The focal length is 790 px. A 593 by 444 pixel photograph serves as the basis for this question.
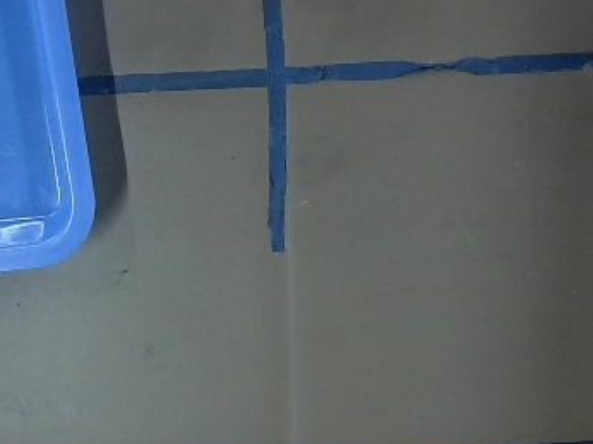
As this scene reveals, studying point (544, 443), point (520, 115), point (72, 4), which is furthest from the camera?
point (544, 443)

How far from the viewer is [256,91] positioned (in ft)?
1.484

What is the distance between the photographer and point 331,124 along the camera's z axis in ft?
1.507

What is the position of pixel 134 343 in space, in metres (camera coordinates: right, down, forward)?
(-0.099, 0.074, 0.478)

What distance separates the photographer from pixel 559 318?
1.621ft

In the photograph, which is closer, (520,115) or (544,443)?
(520,115)

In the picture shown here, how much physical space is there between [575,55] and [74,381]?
0.353 meters

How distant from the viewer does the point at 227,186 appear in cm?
46.2

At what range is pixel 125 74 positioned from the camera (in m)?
0.445

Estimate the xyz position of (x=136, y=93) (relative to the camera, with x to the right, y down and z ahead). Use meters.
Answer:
(-0.091, -0.073, 0.447)

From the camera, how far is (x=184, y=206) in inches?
18.22

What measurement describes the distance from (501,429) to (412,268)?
122 millimetres

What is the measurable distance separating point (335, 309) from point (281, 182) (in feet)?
0.278

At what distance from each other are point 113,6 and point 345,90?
13.8 cm

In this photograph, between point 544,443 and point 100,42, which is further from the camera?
point 544,443

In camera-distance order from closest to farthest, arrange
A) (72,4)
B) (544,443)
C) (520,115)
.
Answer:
(72,4) → (520,115) → (544,443)

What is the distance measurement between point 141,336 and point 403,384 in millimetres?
165

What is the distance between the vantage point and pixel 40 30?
424mm

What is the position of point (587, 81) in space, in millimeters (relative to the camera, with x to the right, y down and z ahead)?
(165, -80, 465)

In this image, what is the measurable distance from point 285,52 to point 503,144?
0.137 m

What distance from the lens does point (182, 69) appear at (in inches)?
17.59

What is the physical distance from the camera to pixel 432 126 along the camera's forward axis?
1.523 ft

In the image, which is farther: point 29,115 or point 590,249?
point 590,249
